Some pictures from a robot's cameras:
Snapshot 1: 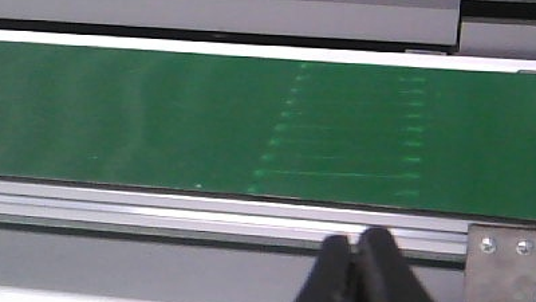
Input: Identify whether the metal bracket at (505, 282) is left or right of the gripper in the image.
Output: right
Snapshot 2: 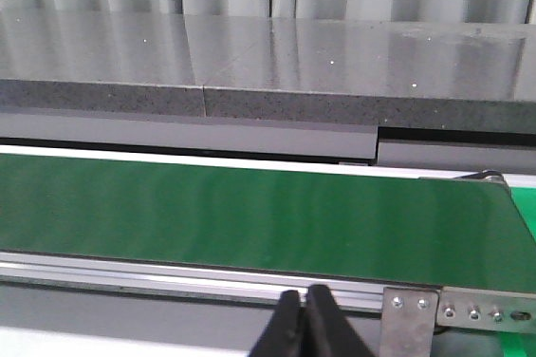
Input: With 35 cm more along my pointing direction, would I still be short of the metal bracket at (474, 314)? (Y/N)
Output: N
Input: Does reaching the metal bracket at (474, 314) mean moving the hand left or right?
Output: right
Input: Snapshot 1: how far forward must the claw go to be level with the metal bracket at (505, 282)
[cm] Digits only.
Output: 16.1
